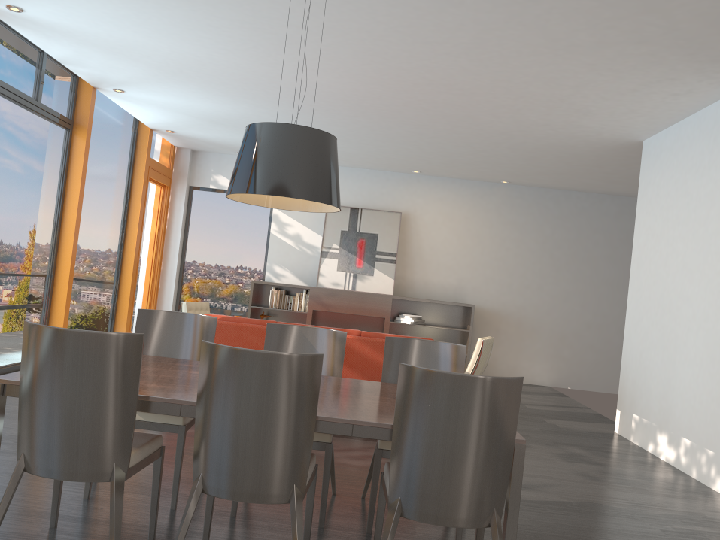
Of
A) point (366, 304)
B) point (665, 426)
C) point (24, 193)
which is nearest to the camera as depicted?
point (665, 426)

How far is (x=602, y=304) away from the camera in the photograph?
10.7 meters

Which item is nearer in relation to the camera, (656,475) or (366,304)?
(656,475)

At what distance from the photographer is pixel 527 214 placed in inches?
422

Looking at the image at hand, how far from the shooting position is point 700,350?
5548mm

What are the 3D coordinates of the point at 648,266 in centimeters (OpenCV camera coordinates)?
(291, -3, 675)

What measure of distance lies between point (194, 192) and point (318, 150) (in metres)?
8.23

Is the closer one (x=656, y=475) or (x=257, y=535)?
(x=257, y=535)

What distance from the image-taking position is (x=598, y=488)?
4.77m

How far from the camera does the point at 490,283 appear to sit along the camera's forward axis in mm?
10709

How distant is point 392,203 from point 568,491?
675 centimetres

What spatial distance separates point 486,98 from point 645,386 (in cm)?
318

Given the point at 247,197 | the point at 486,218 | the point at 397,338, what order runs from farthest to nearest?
the point at 486,218
the point at 397,338
the point at 247,197

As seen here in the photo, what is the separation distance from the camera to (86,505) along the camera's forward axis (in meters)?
3.32

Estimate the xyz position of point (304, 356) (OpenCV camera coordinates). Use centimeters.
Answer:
(-21, 32, 248)

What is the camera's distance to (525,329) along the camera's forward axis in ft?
35.0

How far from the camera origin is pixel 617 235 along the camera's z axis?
421 inches

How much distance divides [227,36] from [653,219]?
176 inches

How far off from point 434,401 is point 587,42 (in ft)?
11.2

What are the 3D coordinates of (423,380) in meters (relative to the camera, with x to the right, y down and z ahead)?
(0.24, 0.41, 2.46)

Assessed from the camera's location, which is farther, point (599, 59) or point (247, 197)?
point (599, 59)

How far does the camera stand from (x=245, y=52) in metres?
5.75

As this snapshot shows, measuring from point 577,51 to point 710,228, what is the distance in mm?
1935
